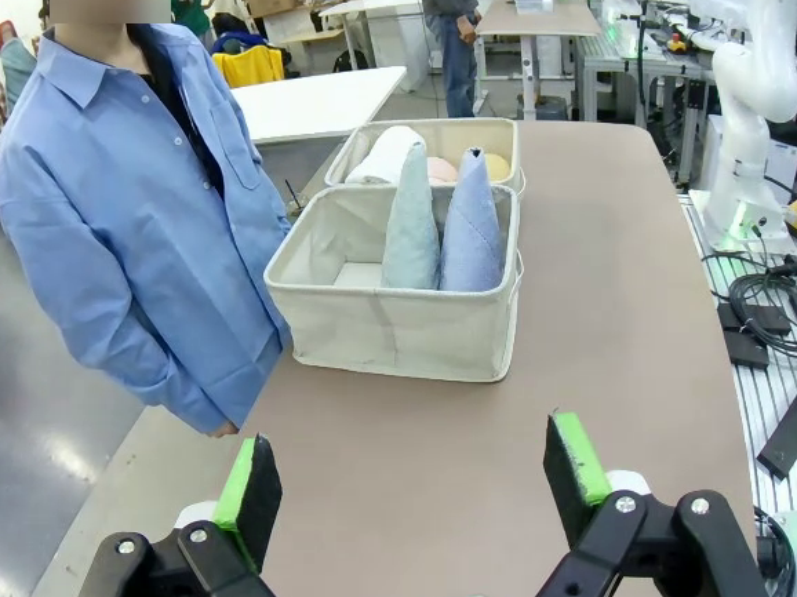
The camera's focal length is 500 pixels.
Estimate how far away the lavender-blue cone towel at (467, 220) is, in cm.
60.0
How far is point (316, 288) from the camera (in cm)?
54.0
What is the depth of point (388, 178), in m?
0.70
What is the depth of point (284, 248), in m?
0.61
